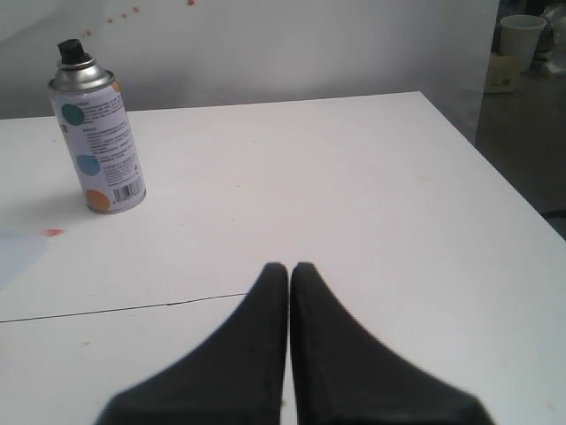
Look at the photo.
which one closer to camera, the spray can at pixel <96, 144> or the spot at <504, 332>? spot at <504, 332>
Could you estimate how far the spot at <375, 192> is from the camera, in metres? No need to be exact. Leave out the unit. 0.48
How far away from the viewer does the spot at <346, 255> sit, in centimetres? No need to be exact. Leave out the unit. 40
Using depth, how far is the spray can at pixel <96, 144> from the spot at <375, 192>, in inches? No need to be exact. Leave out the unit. 11
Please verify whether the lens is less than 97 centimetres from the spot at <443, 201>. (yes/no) Yes
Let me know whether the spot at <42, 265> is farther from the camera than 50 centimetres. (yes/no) No
